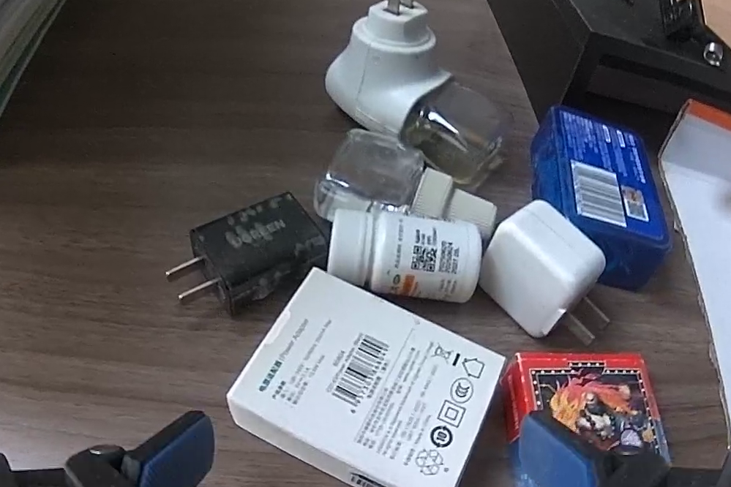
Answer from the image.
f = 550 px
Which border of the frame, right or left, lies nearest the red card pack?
right
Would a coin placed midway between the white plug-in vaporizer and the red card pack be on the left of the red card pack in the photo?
yes
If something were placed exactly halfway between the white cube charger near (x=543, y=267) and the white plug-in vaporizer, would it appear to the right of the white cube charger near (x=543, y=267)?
no
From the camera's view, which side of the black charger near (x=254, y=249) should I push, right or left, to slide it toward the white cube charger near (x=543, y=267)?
left
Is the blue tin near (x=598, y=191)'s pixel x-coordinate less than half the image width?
no
